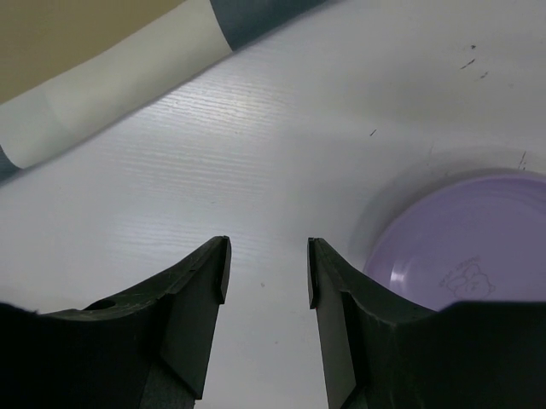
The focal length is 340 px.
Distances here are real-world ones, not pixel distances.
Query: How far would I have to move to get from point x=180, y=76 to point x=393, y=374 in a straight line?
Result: 25.2 centimeters.
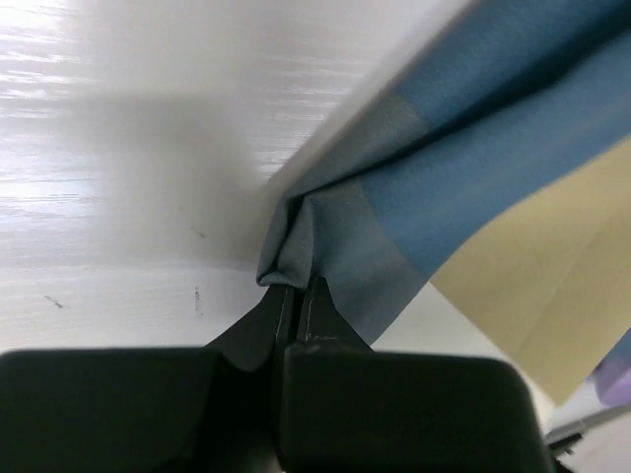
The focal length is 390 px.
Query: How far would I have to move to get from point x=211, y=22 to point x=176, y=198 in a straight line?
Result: 4.9 centimeters.
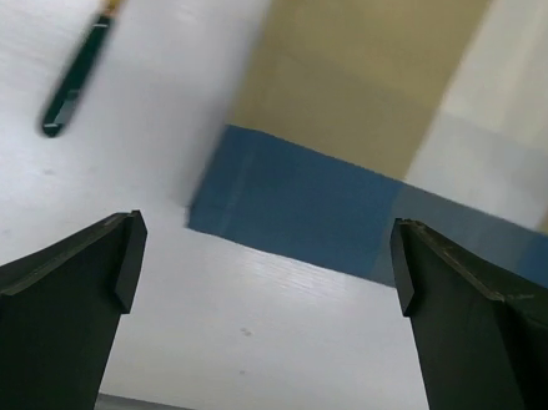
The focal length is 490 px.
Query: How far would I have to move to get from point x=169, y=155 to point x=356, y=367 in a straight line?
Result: 25.3 centimeters.
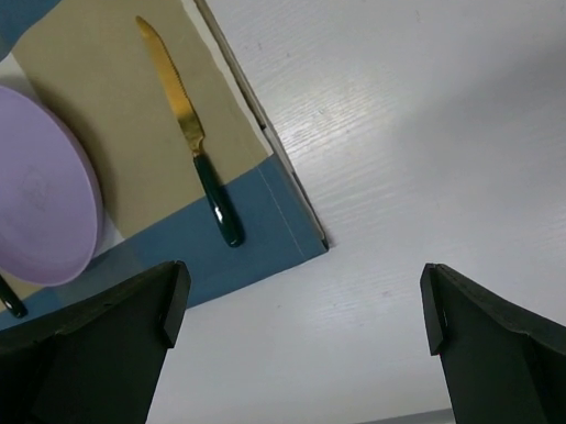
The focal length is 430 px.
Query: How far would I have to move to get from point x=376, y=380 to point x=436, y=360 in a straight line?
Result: 5.9 centimeters.
